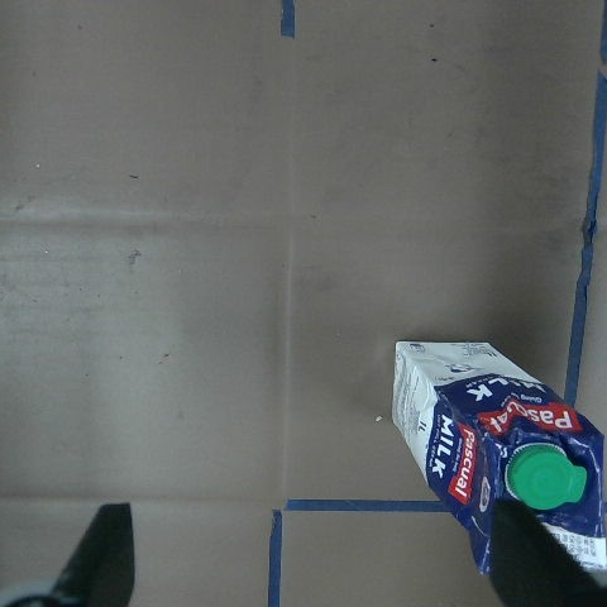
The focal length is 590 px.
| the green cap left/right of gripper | Right |
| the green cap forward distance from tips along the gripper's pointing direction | 0.122 m |
